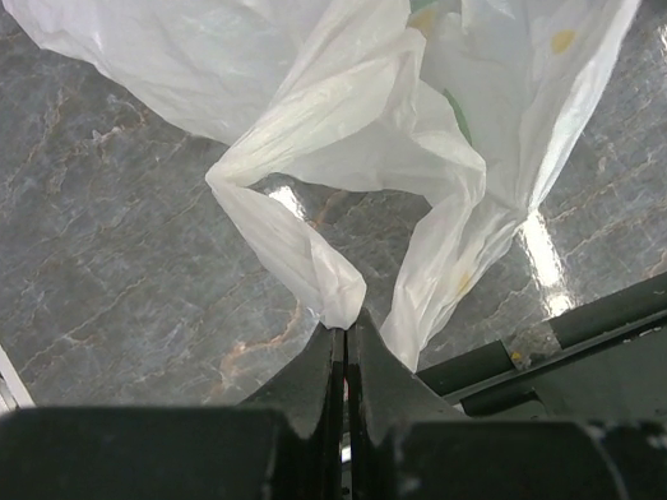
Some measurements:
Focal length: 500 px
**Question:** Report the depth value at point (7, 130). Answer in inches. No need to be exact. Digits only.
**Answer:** 13

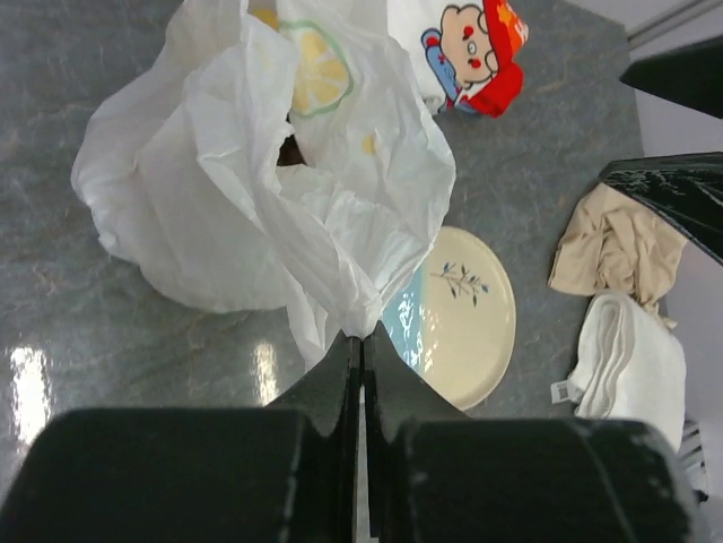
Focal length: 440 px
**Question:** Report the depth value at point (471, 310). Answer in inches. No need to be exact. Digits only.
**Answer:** 21

